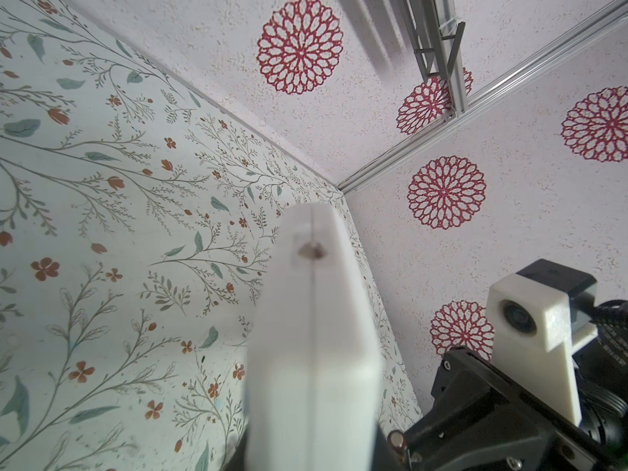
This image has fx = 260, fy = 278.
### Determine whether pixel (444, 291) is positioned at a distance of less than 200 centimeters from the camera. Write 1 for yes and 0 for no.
1

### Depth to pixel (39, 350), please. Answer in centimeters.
18.3

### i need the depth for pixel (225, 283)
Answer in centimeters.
33.7

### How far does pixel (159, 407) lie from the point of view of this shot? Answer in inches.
8.9

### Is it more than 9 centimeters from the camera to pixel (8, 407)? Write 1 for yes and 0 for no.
1

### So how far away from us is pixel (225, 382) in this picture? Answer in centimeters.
28.3

